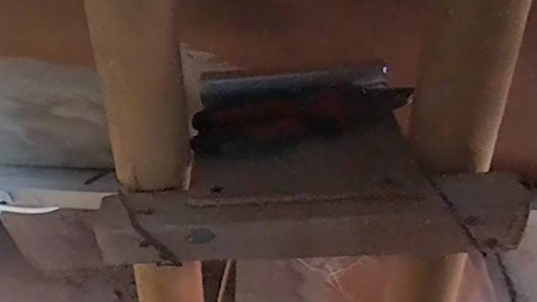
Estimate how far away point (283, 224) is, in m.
0.354
